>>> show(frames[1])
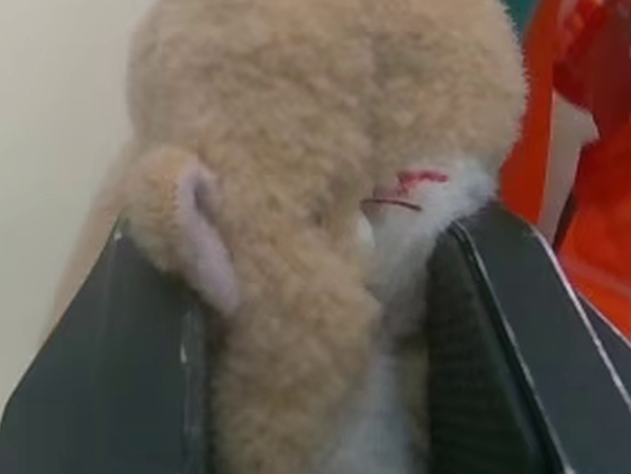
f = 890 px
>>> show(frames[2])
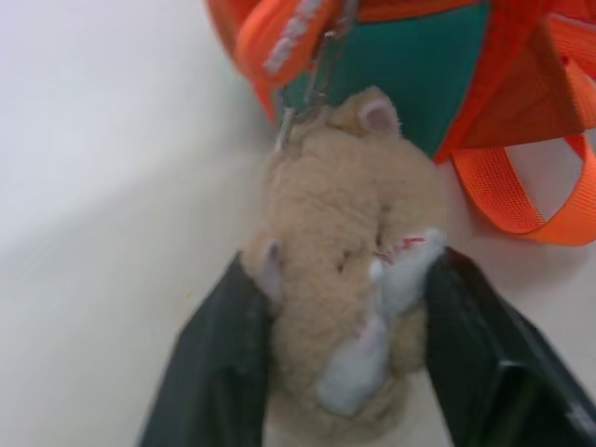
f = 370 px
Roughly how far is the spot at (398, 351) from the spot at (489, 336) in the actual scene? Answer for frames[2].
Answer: 1.9 cm
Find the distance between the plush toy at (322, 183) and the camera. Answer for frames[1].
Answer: 7.9 cm
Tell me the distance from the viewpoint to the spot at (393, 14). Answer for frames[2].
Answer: 7.8 cm
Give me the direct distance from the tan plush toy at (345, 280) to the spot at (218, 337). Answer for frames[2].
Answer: 2.7 cm
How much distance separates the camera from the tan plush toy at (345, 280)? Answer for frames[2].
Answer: 7.4 cm
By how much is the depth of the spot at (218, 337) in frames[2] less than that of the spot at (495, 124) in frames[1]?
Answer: 2.3 cm
